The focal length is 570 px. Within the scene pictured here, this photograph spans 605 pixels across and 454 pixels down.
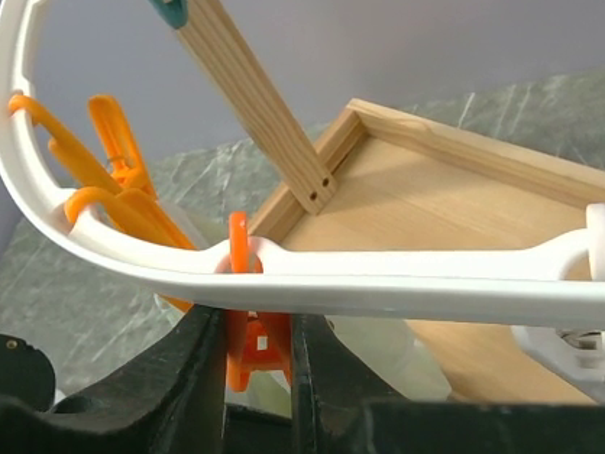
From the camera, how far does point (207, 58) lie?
1.652ft

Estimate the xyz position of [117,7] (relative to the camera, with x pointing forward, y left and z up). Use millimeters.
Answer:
(668, 220, 261)

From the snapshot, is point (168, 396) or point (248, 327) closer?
point (168, 396)

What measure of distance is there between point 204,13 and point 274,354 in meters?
0.409

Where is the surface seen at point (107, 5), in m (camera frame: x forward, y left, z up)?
(0.668, 0.233, 0.265)

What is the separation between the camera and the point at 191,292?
11.6 centimetres

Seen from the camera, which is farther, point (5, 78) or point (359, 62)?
point (359, 62)

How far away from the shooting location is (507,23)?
1.970 ft

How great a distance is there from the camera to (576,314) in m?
0.090

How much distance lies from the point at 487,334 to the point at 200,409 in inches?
18.31

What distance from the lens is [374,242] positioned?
618 millimetres

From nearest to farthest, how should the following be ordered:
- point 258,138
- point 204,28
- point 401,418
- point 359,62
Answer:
point 401,418 → point 204,28 → point 258,138 → point 359,62

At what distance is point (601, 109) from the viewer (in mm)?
590

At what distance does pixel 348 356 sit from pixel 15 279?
928 mm

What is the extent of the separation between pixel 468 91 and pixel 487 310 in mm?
637

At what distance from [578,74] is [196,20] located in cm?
41.8

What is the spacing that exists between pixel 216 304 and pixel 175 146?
0.789 m

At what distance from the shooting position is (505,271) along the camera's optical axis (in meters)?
0.091

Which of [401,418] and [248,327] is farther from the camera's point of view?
[248,327]

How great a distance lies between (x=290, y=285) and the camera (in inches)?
3.99

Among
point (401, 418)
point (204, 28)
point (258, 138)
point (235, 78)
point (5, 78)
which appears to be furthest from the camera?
point (258, 138)

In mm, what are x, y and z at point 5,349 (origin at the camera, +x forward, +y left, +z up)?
(244, 131, -54)

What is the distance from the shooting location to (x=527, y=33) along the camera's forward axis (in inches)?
23.80
